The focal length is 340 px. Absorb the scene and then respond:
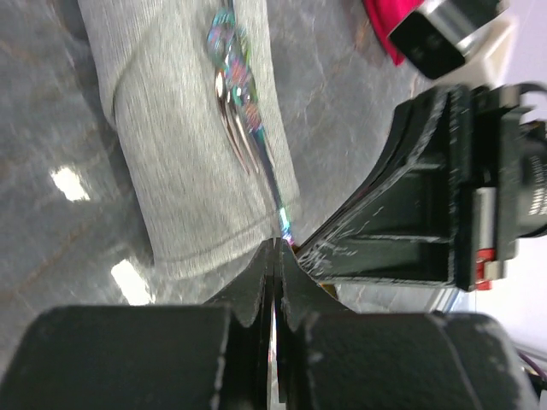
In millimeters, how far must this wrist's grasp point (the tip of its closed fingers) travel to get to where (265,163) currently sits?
49

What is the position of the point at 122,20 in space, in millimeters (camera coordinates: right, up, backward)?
(-58, 69, -122)

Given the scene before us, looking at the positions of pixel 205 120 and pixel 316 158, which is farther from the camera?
pixel 316 158

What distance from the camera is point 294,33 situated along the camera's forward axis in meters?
0.213

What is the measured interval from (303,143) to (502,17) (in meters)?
0.128

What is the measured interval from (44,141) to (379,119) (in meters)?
0.264

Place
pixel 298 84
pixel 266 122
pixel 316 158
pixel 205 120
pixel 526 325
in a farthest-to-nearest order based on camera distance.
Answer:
pixel 526 325
pixel 316 158
pixel 298 84
pixel 266 122
pixel 205 120

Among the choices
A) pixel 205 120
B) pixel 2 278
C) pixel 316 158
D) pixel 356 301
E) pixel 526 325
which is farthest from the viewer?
pixel 526 325

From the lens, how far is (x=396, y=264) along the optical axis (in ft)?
0.578

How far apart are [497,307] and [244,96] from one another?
74.6cm

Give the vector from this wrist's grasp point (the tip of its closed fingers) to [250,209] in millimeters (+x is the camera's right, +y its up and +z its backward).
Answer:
(-12, 17, -21)

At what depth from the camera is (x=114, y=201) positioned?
14.5 centimetres

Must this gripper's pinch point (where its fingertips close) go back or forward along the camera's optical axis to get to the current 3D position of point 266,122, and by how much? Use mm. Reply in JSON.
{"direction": "forward", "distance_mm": 27}

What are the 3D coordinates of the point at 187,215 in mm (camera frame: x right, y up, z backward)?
(-39, -4, -146)

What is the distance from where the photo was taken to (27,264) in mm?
125

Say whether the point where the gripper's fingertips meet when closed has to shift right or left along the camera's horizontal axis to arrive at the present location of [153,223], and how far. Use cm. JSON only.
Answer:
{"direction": "left", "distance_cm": 5.1}

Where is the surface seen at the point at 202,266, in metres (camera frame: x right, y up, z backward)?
(-0.034, -0.027, -0.152)

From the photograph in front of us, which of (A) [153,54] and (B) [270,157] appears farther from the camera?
(B) [270,157]

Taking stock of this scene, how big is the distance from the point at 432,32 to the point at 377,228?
4.34 inches

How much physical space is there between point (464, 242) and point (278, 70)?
0.143 meters

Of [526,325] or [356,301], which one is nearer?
[356,301]

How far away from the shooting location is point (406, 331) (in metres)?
0.033

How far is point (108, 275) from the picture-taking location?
14.8cm

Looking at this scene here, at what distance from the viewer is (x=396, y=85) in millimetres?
323

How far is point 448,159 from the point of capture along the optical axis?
16.4 centimetres

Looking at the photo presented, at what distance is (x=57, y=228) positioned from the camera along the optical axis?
0.131m

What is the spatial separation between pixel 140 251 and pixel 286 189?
80 mm
